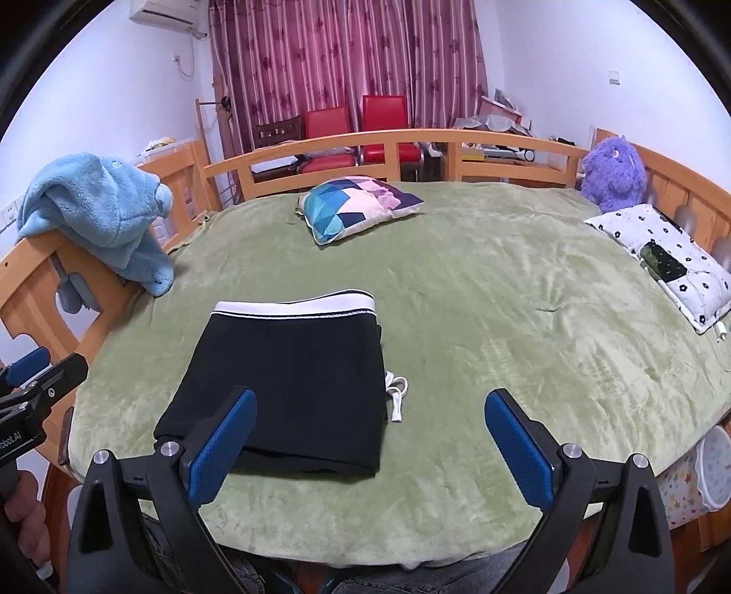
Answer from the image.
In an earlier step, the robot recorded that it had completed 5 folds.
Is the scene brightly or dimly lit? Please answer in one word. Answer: Brightly
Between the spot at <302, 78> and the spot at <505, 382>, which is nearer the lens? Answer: The spot at <505, 382>
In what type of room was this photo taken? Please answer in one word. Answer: Bedroom
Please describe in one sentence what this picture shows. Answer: The picture shows a folded black garment with a white waistband lying on a green-covered bed, with pillows and plush items around it and robotic grippers with blue pads in the foreground.
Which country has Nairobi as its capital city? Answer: Kenya
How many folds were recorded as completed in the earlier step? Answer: 5 folds
